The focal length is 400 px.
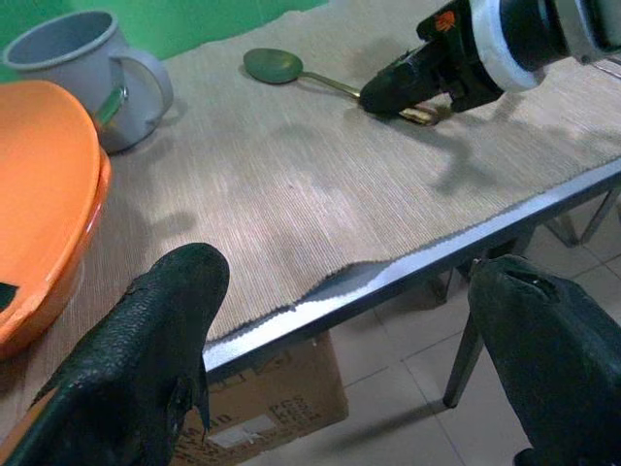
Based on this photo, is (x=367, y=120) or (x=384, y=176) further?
(x=367, y=120)

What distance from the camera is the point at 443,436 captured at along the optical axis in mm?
739

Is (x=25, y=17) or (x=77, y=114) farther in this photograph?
(x=25, y=17)

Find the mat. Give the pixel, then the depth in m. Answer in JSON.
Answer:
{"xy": [290, 195], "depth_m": 0.240}

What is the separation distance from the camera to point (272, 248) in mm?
218

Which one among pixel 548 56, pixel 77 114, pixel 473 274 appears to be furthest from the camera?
pixel 77 114

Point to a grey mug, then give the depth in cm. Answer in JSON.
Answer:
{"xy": [81, 68], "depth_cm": 24.3}

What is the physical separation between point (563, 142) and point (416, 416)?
2.184 ft

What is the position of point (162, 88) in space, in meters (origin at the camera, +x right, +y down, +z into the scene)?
(-0.104, -0.103, 0.267)

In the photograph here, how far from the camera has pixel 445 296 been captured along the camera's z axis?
2.872ft

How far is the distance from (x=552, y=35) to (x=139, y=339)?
0.204m

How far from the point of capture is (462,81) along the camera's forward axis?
21.8cm

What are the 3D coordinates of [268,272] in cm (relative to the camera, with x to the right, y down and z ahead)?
(-2.4, 1.8, 20.8)

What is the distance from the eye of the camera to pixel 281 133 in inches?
11.01

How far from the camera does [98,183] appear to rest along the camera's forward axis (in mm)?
175

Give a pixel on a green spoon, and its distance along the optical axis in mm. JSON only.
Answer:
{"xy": [277, 66], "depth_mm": 330}

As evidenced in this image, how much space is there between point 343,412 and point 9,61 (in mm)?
722

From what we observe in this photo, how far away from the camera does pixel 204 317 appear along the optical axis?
0.285 ft

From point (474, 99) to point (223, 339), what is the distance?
192 mm

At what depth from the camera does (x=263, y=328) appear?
0.192 m

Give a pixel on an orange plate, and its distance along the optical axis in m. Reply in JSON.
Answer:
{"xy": [38, 195], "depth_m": 0.189}
